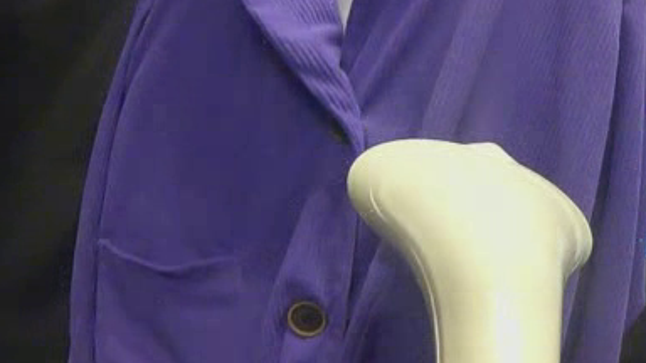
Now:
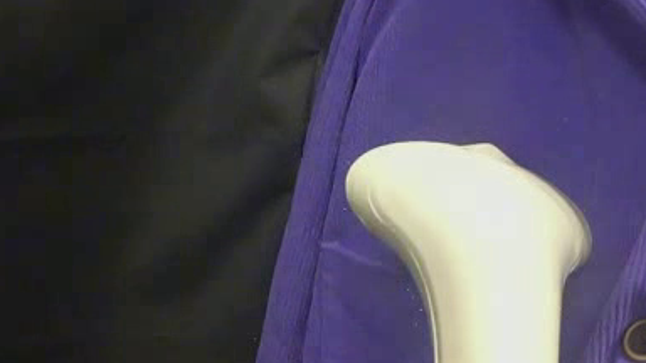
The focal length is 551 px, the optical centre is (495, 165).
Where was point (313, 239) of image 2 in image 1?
[94, 242]
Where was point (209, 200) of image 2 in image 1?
[61, 215]
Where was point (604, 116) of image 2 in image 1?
[275, 138]
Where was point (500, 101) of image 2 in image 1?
[208, 128]
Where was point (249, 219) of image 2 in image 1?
hidden
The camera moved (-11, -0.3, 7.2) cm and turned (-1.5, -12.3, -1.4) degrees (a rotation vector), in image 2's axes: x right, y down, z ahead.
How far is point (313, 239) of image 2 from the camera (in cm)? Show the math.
Match in image 1: (94, 242)
Lens distortion: too large to triangulate
Estimated depth ≈ 29.8 cm
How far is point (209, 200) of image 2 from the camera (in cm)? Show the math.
Match in image 1: (61, 215)
Lens distortion: too large to triangulate
Estimated depth ≈ 72.3 cm
